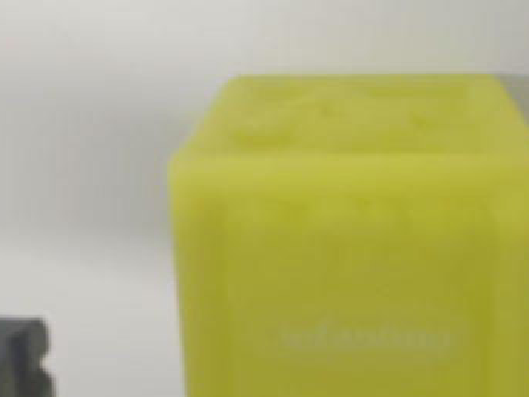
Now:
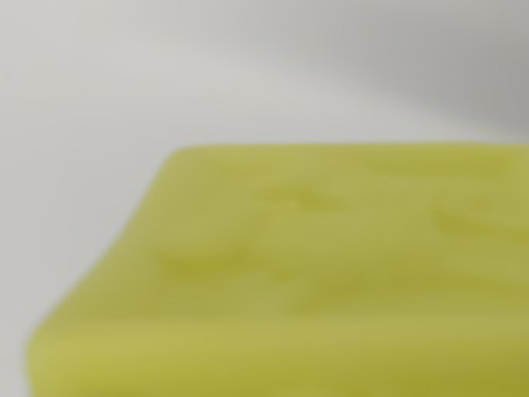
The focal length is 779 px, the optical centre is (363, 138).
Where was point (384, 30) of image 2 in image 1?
hidden
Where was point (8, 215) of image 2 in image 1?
out of view
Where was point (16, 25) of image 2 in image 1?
out of view
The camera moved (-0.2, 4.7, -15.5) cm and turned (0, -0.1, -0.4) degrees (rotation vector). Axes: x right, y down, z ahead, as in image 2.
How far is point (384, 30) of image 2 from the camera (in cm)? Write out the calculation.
Same point in image 1: hidden, so can't triangulate
Estimated depth: about 31.6 cm
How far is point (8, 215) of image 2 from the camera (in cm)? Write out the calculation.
Same point in image 1: out of view, so can't triangulate
Estimated depth: about 33.9 cm
